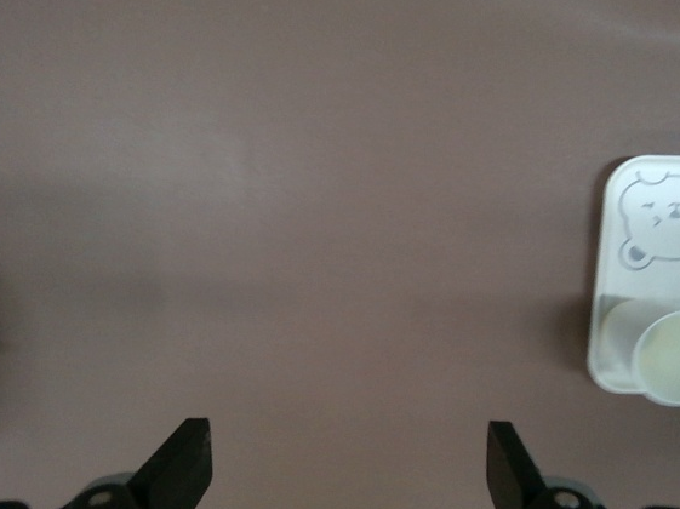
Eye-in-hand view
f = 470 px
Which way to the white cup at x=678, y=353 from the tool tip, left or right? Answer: Should be right.
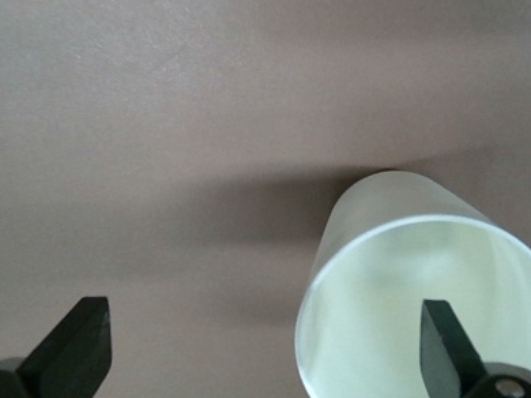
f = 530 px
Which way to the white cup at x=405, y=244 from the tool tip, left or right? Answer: Should be right.
